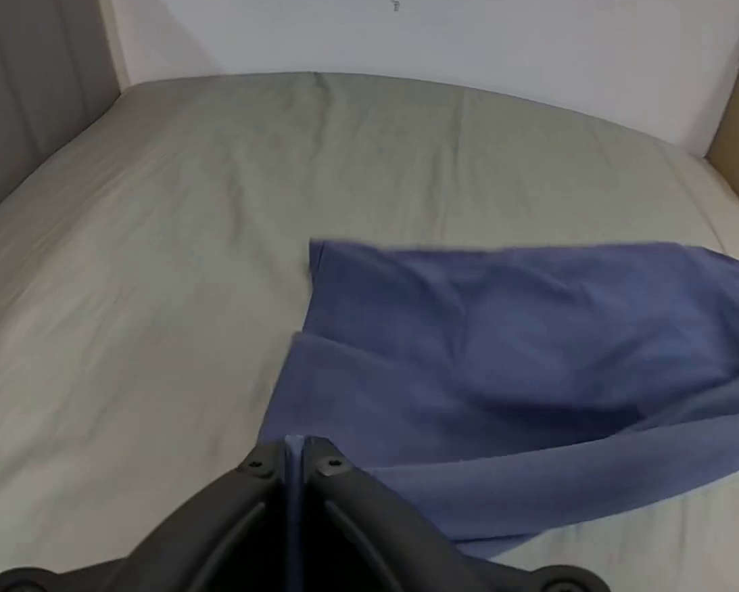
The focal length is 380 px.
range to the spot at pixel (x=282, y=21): 61.8 centimeters.
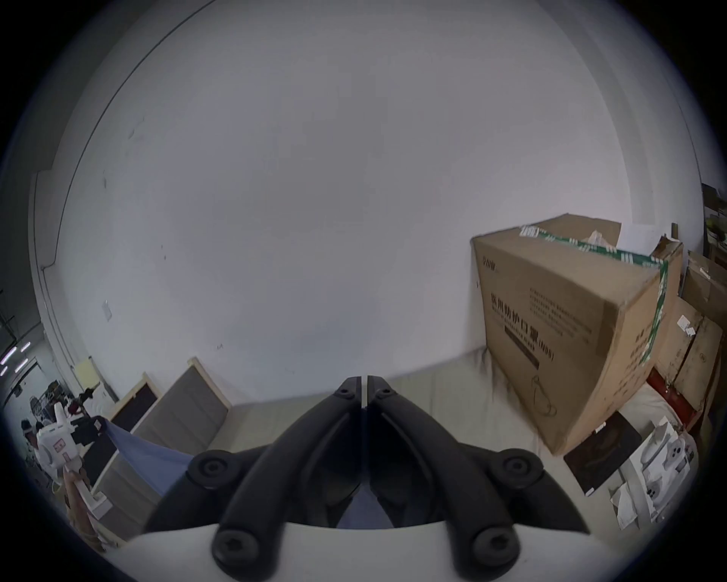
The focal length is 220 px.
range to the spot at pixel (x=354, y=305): 83.2 centimeters.
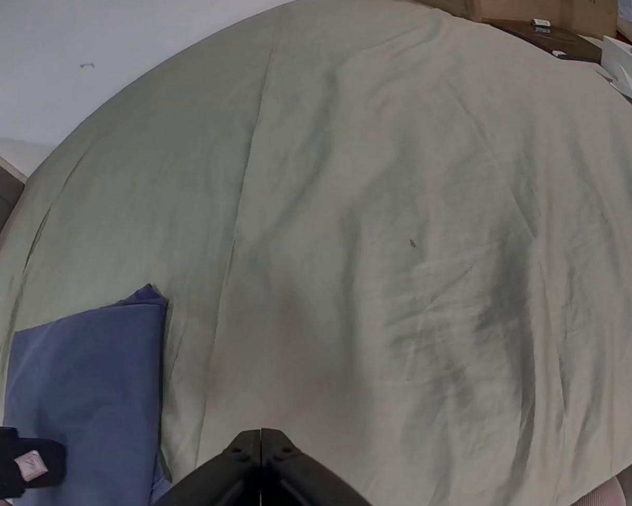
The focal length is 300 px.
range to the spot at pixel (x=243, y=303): 19.7 centimeters.
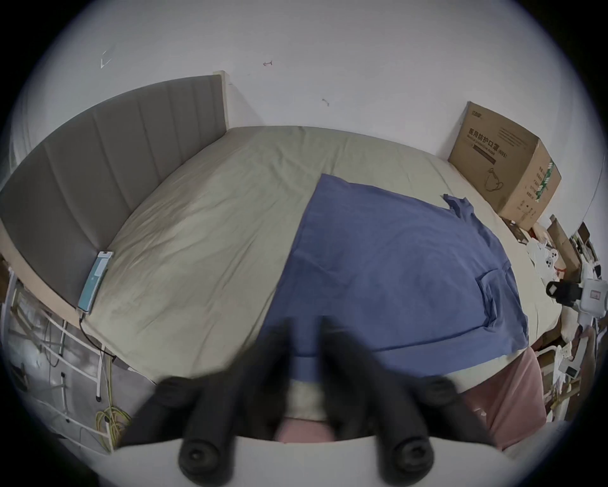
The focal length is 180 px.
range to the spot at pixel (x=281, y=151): 60.9 centimeters.
